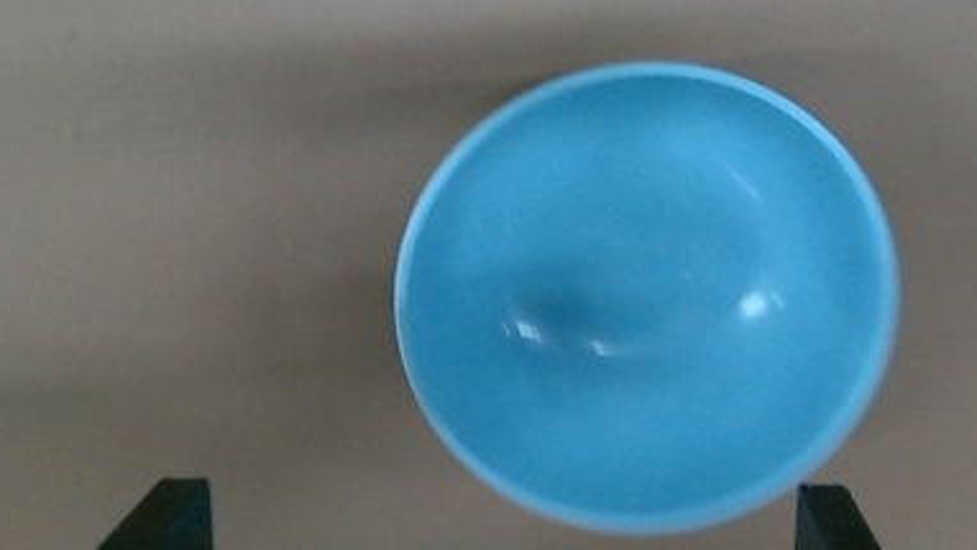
1. Tell me whether the blue bowl at [650, 262] sits left of the fingers. Reply YES or NO.
NO.
2. depth from camera for the blue bowl at [650, 262]
Round it. Tell me briefly.
Maybe 31 cm.
3. vertical offset, wrist-cam image, gripper line to the blue bowl at [650, 262]
Round it. Tell me briefly.
About 1 cm up.
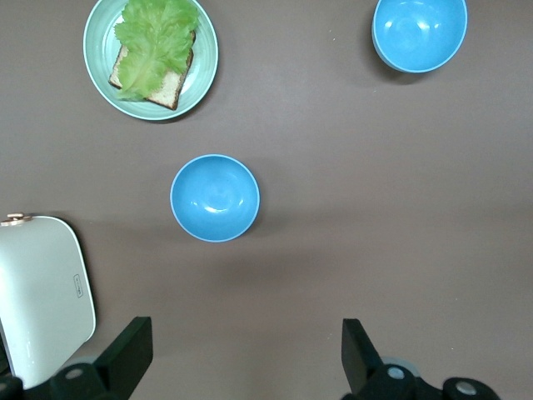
4. Tell me whether the blue bowl at [213, 191] sits left of the fingers. Reply YES or NO.
YES.
5. depth from camera for the blue bowl at [213, 191]
Round it. Tell me briefly.
Maybe 52 cm.
6. vertical offset, wrist-cam image, gripper line to the blue bowl at [213, 191]
Round it. Tell me briefly.
About 5 cm up.
